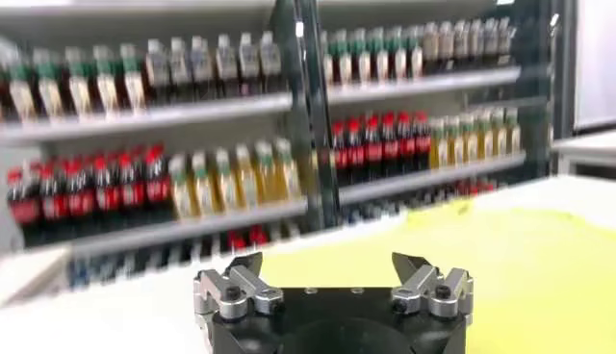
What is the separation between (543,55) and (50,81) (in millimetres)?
1581

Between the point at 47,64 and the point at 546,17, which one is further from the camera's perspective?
the point at 546,17

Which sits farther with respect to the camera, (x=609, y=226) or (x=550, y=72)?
(x=550, y=72)

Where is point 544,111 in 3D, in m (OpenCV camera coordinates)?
(0.910, -0.273, 1.211)

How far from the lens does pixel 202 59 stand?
0.853 m

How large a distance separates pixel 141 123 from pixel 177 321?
0.623 m

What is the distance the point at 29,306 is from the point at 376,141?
32.76 inches

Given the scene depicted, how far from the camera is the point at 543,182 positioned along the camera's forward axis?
627 millimetres

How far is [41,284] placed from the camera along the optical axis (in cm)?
45.6

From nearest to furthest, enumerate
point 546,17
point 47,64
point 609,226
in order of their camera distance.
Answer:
point 609,226 < point 47,64 < point 546,17

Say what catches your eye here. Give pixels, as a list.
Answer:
- shirt (501, 260)

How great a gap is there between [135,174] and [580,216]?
0.900 metres

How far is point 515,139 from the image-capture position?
1.198m

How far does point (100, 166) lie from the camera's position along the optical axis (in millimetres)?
758

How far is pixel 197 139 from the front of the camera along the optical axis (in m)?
1.004

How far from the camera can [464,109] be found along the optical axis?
4.152ft

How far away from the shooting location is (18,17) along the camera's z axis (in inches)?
29.82

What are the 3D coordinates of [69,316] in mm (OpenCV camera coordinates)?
(-272, 153, 359)
